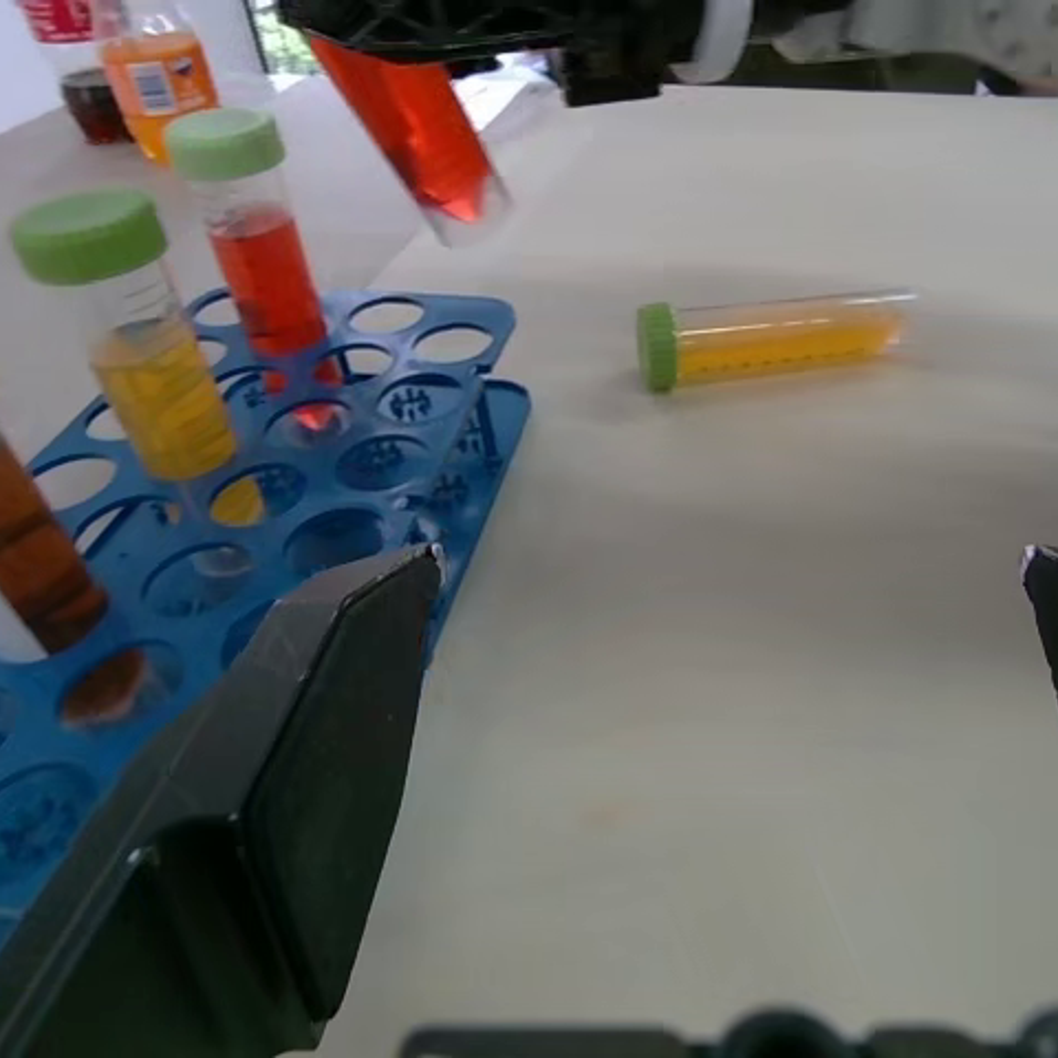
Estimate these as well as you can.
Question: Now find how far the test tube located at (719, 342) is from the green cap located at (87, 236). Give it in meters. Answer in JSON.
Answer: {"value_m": 0.223}

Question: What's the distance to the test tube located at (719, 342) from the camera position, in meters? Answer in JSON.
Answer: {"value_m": 0.361}

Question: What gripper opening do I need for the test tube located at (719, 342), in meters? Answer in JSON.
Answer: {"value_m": 0.030}

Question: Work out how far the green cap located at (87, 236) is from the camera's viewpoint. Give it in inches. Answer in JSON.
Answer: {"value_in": 8.5}

